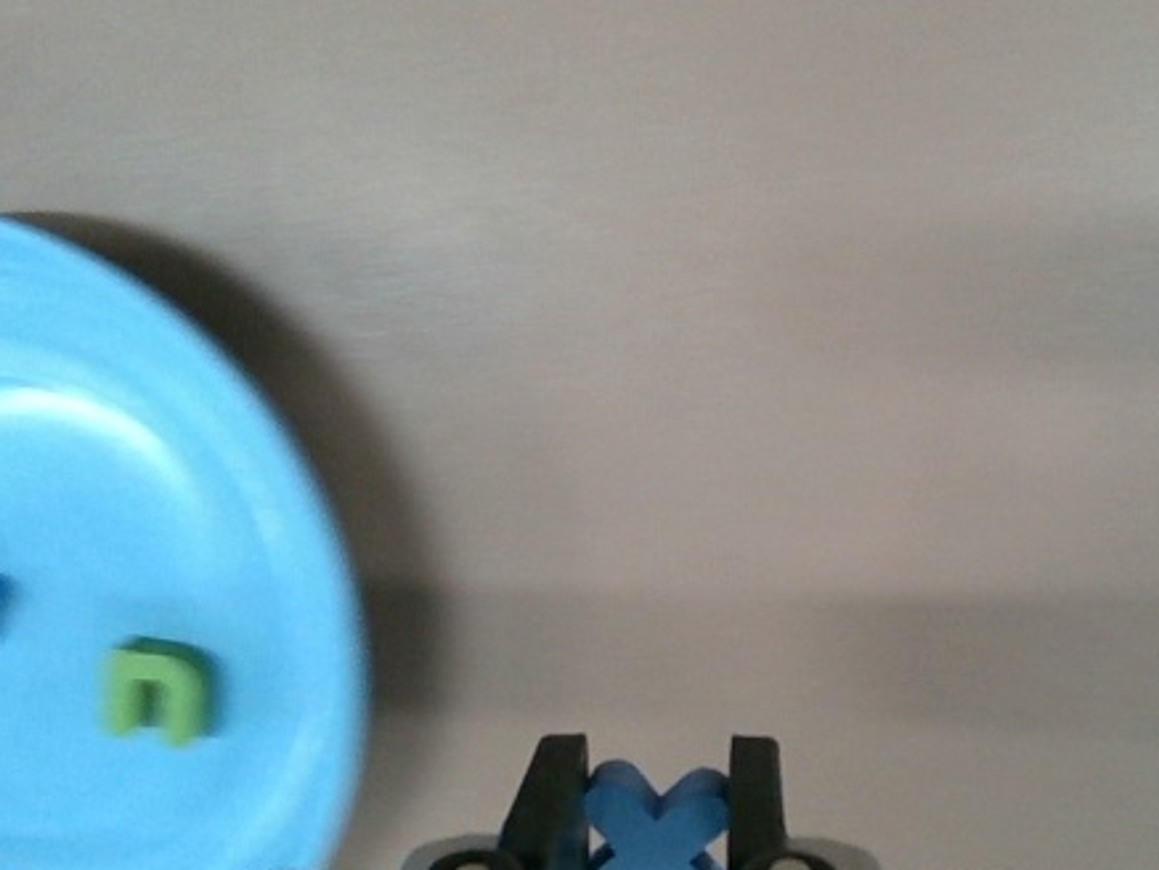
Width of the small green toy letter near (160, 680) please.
0.024 m.
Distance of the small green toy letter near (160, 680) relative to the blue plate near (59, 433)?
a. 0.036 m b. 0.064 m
b. 0.064 m
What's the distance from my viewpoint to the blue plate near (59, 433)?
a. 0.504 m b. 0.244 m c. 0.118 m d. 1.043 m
b. 0.244 m
